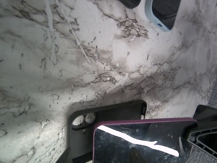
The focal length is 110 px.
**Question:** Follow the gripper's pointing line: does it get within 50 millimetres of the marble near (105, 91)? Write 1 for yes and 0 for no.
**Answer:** 1

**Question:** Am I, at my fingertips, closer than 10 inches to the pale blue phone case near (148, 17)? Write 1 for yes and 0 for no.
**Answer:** 1

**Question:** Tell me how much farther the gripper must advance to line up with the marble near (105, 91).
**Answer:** Around 2.9 inches

